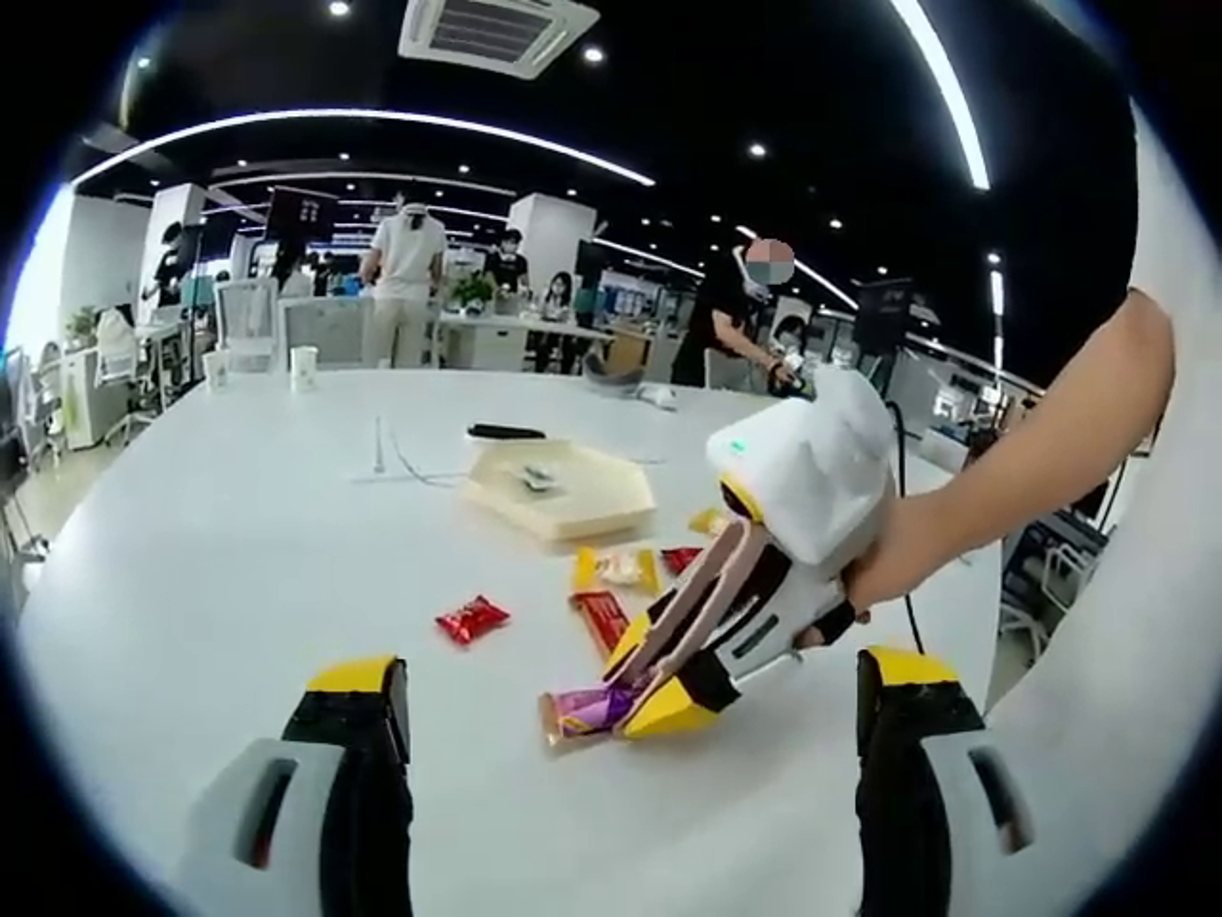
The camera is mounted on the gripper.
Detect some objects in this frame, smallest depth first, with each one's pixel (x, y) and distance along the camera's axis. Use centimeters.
- red candy: [480, 616]; 25.5 cm
- red candy: [602, 612]; 28.3 cm
- red candy: [674, 560]; 37.6 cm
- beige hexagonal tray: [592, 493]; 47.7 cm
- white paper cup: [302, 358]; 57.9 cm
- white office chair: [335, 325]; 131.1 cm
- white office chair: [722, 371]; 161.0 cm
- black monitor: [881, 321]; 162.7 cm
- green potted plant: [472, 289]; 281.3 cm

